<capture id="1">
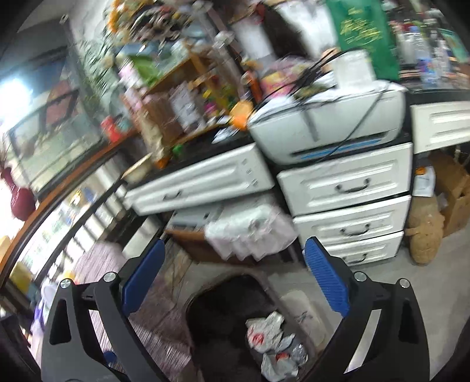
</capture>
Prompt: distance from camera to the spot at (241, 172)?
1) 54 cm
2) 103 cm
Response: 1

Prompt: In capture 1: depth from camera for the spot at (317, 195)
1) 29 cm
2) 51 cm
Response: 2

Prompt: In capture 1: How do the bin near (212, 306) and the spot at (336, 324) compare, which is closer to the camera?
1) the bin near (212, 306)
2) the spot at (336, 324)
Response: 1

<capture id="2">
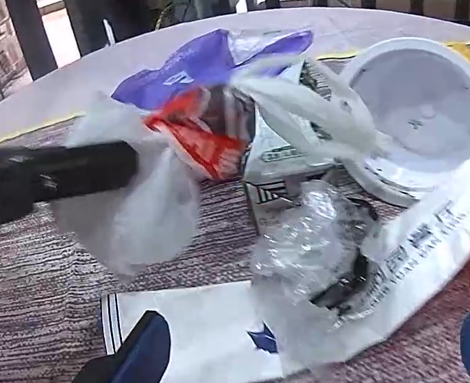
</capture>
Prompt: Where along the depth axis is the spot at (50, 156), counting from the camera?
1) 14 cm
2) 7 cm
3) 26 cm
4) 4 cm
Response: 1

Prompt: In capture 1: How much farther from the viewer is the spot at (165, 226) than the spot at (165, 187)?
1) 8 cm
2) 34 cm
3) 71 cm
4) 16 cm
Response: 2

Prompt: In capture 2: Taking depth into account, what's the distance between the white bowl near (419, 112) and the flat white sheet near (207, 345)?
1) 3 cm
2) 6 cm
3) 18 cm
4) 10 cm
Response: 3

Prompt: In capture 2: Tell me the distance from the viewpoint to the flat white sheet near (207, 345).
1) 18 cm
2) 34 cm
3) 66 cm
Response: 1

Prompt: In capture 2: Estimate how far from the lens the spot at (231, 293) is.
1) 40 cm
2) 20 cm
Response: 2

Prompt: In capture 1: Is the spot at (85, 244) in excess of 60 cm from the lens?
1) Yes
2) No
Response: 1

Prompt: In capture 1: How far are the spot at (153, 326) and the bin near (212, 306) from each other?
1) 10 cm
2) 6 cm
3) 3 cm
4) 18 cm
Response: 4

